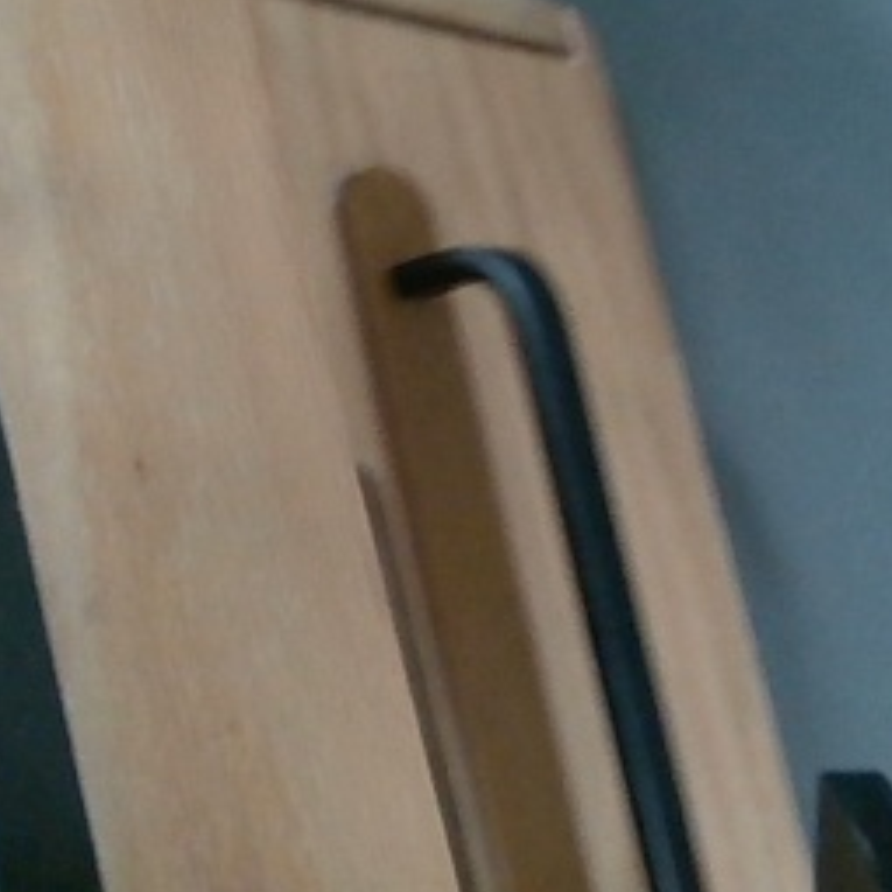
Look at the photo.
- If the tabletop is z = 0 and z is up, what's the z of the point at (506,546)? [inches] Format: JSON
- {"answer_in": 4.6}
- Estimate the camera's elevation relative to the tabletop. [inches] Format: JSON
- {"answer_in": 13.9}
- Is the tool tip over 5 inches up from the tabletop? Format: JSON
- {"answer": true}
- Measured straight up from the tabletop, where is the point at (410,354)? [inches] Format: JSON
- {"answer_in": 5.2}
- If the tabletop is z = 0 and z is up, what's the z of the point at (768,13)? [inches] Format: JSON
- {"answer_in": 0.0}
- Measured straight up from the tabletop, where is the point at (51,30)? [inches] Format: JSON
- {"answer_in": 8.1}
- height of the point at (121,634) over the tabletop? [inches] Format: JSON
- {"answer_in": 8.6}
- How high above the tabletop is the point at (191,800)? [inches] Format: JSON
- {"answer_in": 8.4}
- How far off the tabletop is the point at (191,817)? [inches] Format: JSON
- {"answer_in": 8.5}
